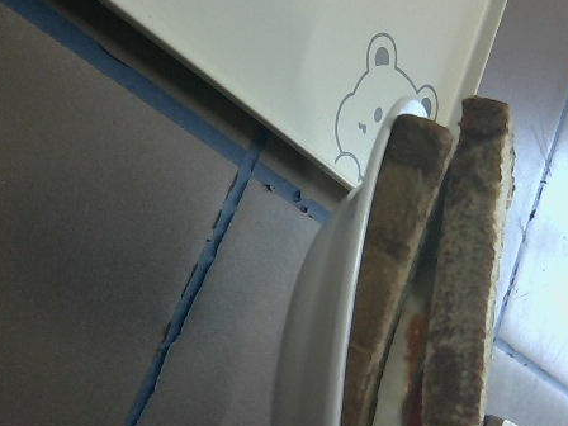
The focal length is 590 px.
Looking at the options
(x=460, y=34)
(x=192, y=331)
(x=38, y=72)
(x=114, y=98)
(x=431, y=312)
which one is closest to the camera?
(x=431, y=312)

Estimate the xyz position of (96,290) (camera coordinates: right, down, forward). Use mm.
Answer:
(-84, 35, 265)

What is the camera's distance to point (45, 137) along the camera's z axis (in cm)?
23.6

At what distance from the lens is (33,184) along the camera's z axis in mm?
236

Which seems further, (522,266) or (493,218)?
(522,266)

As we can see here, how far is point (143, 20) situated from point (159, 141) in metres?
0.056

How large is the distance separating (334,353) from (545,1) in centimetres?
54.2

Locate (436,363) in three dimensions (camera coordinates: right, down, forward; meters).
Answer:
(0.039, 0.038, 0.154)

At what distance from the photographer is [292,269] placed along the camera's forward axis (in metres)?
0.359

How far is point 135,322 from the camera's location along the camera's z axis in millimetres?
282

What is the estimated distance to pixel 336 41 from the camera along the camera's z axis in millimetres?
353

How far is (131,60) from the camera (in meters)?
0.258

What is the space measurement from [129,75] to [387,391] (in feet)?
0.576

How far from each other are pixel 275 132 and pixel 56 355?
0.500 ft

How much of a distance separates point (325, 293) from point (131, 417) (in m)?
0.174

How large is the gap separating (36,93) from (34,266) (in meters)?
0.071

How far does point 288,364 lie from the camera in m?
0.162

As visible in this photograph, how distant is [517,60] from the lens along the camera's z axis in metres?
0.542

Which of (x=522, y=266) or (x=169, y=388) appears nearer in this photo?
(x=169, y=388)

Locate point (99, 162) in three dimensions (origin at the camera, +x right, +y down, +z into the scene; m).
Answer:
(-0.080, -0.022, 0.255)

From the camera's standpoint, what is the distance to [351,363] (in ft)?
0.500

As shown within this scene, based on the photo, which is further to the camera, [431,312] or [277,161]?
[277,161]

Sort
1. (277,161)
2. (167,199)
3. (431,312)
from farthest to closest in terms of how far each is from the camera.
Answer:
(277,161)
(167,199)
(431,312)
